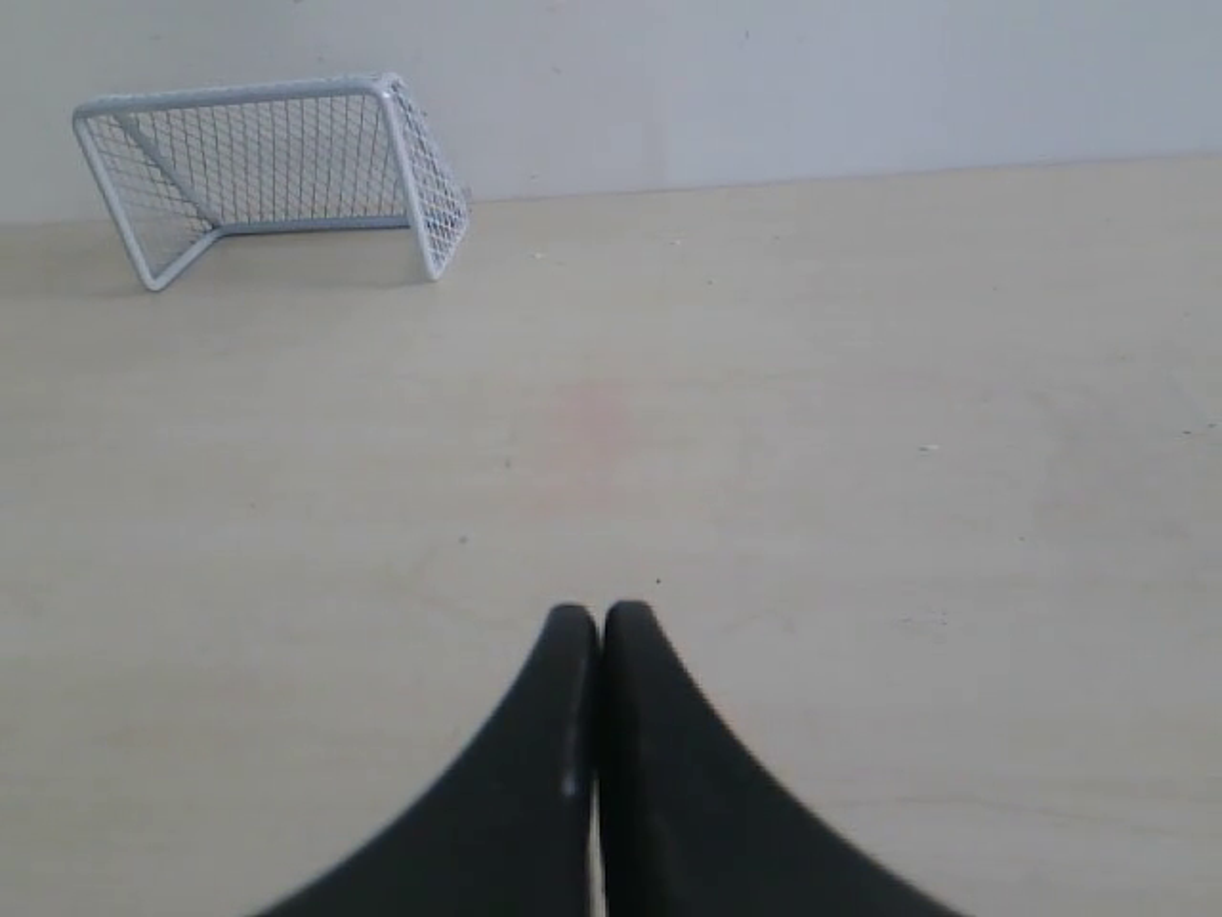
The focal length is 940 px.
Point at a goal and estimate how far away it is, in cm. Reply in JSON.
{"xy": [270, 172], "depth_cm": 65.0}
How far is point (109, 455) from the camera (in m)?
0.47
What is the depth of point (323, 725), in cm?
32.8
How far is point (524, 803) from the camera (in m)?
0.07
